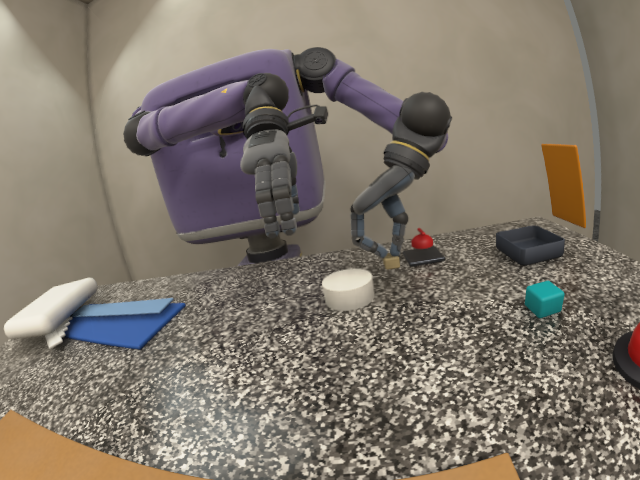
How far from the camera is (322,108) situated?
0.412m

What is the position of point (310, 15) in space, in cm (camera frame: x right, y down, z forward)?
(-4.4, -104.1, 111.0)

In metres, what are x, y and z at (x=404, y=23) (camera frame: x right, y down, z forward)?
(0.393, -1.007, 1.093)

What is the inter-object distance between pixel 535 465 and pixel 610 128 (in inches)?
87.22

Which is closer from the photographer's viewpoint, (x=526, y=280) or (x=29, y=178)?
(x=526, y=280)

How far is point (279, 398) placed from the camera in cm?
23.4

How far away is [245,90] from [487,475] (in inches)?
19.82

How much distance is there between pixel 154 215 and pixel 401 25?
157.5 centimetres

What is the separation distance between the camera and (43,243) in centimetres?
94.3

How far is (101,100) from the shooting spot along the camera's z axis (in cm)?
125.8

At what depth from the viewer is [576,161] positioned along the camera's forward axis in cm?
30.7

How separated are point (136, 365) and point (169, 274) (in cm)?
138.5

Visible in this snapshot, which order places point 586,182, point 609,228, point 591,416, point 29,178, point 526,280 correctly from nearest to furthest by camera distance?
1. point 591,416
2. point 526,280
3. point 29,178
4. point 586,182
5. point 609,228

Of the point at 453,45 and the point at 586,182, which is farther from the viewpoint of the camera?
the point at 586,182

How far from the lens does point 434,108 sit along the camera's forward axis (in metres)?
0.341

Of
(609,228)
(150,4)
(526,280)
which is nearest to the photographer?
(526,280)

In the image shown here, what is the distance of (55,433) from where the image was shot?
168 millimetres

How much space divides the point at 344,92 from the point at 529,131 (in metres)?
1.161

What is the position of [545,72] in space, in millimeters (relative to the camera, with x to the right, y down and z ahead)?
(1193, -886, 1080)

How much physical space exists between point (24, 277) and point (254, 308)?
1224mm

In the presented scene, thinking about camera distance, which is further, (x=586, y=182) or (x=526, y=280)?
(x=586, y=182)

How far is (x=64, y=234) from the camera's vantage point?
1.081m

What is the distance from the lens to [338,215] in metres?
1.384
